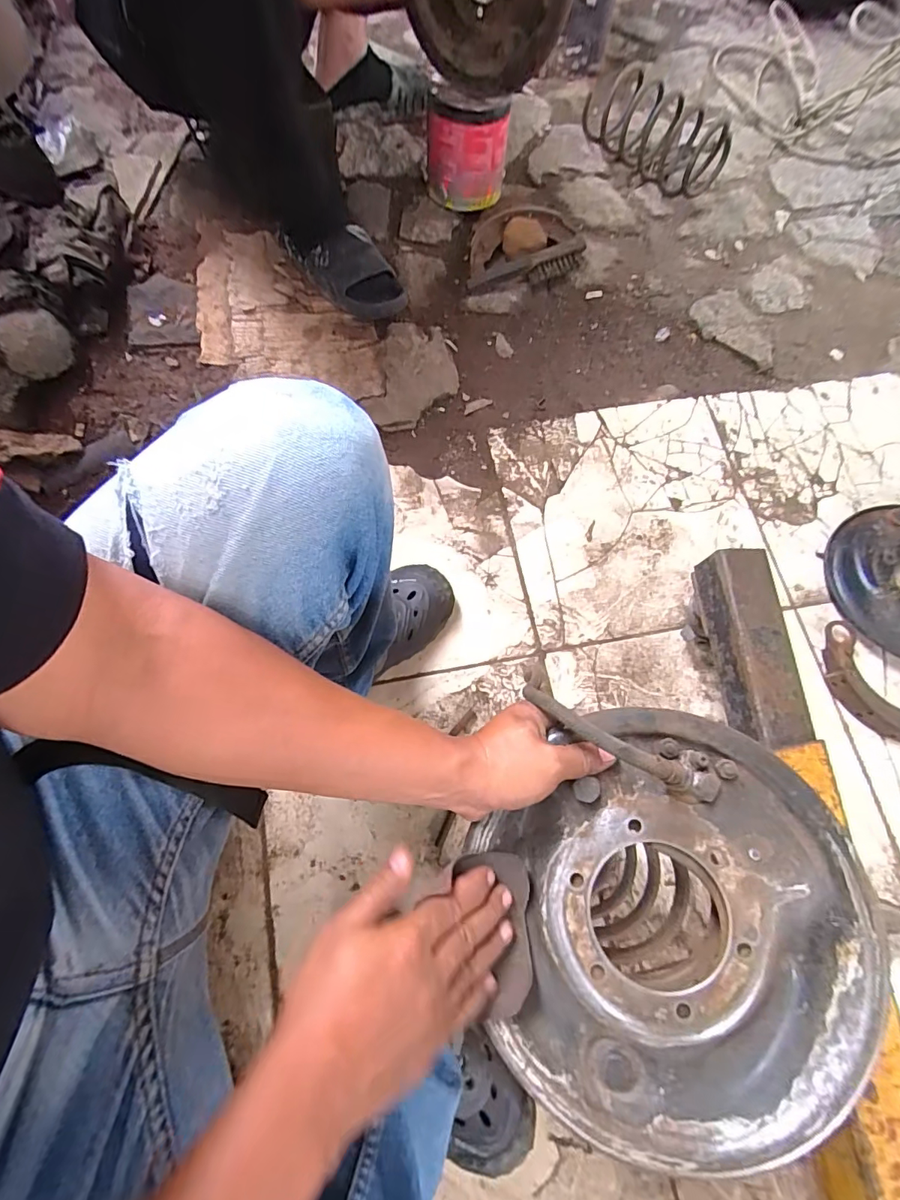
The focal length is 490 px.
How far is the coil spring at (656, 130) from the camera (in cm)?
100.9
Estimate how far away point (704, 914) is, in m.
0.294
